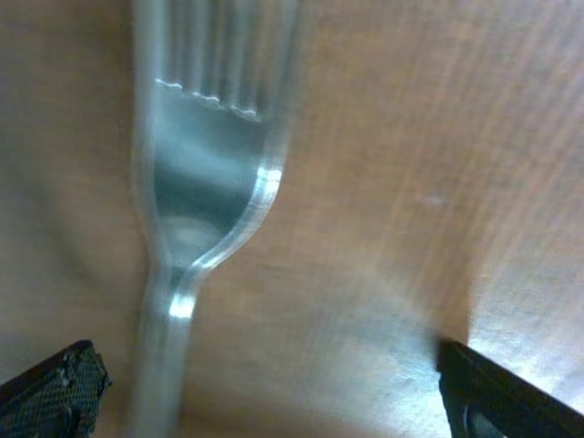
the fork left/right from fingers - 0.009 meters to the left
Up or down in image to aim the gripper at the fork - up
